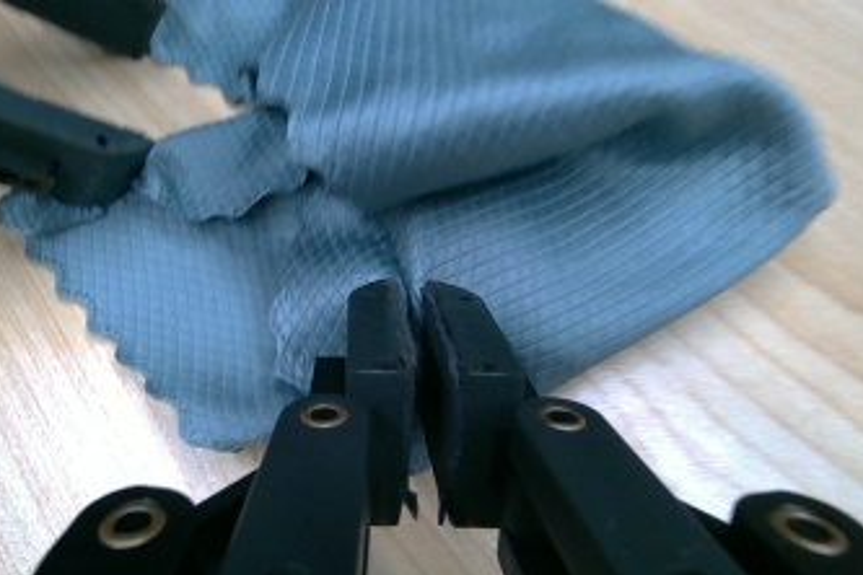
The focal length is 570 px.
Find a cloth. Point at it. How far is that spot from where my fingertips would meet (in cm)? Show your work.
Where the fingertips would meet: pixel (409, 343), depth ≈ 11.2 cm
Cloth: pixel (540, 143), depth ≈ 11.4 cm
Forward = object depth − fingertip depth = 11.4 − 11.2 = 0.2 cm
Right of the fingertips ≈ 2.7 cm
Down from the fingertips ≈ -4.0 cm
Distance = √(forward² + right² + down²) = √(0.2² + 2.7² + (-4.0)²) = 4.8 cm
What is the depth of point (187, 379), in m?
0.105
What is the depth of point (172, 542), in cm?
5.5
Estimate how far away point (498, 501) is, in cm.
7.5
